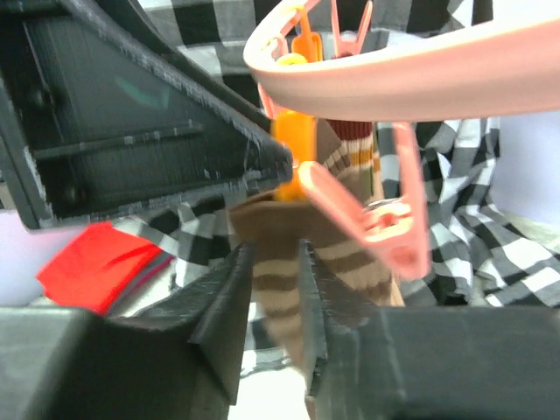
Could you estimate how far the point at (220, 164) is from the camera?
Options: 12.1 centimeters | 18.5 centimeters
12.1 centimeters
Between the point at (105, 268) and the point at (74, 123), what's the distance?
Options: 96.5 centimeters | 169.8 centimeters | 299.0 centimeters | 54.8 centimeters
54.8 centimeters
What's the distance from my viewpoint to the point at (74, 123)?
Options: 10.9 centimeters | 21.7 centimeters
10.9 centimeters
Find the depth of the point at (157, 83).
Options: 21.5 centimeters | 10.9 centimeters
10.9 centimeters
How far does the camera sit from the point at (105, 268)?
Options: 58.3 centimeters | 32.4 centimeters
58.3 centimeters
